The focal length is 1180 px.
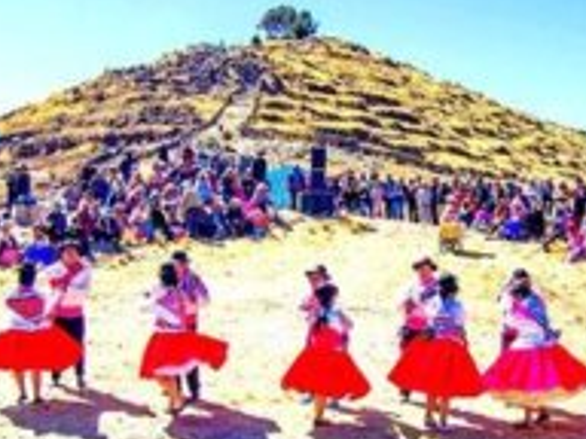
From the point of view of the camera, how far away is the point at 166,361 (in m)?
13.3

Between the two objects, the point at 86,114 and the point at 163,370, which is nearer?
the point at 163,370

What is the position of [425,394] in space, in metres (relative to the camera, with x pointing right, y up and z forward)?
(1.56, -2.06, 13.74)

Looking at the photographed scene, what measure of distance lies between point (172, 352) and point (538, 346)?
162 inches

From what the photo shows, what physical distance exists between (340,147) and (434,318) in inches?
1668

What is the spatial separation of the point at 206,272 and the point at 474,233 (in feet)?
33.2

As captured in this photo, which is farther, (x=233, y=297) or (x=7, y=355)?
(x=233, y=297)

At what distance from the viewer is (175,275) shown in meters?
13.4

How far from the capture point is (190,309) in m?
13.5

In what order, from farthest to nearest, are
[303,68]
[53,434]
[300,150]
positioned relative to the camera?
[303,68] > [300,150] > [53,434]

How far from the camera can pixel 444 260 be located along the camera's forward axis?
26.6 m

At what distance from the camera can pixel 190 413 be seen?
13.7 m

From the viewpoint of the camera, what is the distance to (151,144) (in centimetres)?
5114

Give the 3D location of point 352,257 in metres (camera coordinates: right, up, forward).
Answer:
(1.38, -0.89, 27.23)

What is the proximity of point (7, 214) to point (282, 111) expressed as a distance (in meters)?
32.1

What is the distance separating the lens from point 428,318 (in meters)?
13.6

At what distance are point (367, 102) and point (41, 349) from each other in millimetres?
56689

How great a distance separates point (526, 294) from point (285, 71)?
5912 centimetres

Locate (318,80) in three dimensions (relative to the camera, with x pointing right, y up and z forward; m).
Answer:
(1.58, 8.26, 71.41)

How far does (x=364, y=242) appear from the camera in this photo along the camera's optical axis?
2930 cm

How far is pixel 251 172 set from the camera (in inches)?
1330

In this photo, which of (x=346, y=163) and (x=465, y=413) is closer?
(x=465, y=413)

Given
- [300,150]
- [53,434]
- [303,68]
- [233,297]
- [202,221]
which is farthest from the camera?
[303,68]
